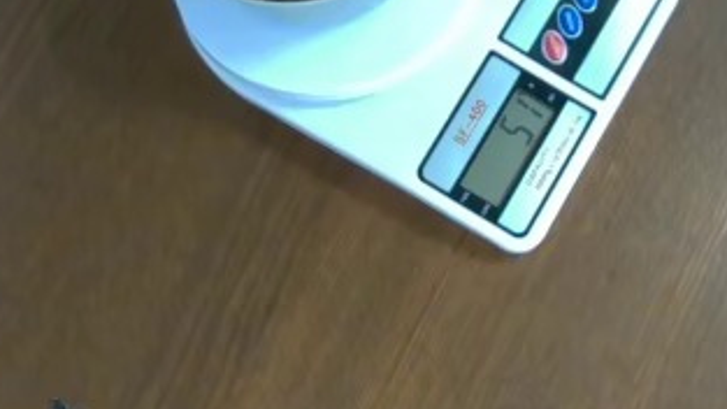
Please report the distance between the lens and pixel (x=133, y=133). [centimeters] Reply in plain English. In camera coordinates, pixel (x=133, y=133) has a depth of 38.4 centimeters.
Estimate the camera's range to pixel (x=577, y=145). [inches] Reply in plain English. The distance between the lens and pixel (x=577, y=145) is 13.0 inches.
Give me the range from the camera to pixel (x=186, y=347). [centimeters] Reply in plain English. The estimated depth of pixel (x=186, y=347) from the camera is 35.8 centimeters.
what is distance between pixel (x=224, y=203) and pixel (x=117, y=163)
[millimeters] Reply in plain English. The straight-line distance between pixel (x=224, y=203) and pixel (x=117, y=163) is 58 millimeters.
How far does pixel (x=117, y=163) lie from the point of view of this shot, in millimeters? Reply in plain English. From where the picture was taken, pixel (x=117, y=163) is about 382 millimeters away.
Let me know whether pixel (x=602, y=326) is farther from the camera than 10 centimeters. yes
